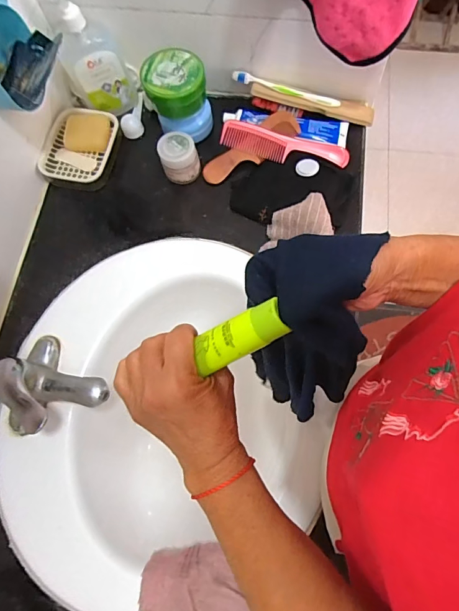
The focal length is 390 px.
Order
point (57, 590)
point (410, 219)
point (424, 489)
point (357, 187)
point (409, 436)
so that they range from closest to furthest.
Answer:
point (424, 489) → point (409, 436) → point (57, 590) → point (357, 187) → point (410, 219)

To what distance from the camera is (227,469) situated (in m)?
0.30

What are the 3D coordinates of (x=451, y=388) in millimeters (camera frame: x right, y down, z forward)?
(140, 52, 228)

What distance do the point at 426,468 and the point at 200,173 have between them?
56.6 centimetres

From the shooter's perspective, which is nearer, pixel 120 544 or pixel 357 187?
pixel 120 544

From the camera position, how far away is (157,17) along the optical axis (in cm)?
62.1

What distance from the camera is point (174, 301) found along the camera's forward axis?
59.1 cm

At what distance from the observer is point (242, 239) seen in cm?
61.0

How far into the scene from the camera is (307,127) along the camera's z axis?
2.126 ft

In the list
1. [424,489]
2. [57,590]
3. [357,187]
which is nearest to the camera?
[424,489]

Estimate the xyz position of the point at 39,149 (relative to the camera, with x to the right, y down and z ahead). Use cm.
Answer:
(-29.6, -24.6, 66.0)

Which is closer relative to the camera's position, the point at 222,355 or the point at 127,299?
the point at 222,355

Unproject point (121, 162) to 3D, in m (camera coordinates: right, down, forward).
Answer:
(-0.180, -0.242, 0.694)

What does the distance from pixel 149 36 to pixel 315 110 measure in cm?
28.9

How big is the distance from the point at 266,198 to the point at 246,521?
47.8 cm

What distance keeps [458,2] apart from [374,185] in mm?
1056

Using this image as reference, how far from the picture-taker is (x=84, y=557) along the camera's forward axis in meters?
0.47

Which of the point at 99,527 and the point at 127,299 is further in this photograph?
the point at 127,299

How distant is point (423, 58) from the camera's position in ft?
5.72

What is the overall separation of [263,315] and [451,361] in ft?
0.42

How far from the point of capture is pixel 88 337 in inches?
22.53

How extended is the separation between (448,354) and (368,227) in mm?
1394

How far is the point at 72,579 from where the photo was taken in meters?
0.46
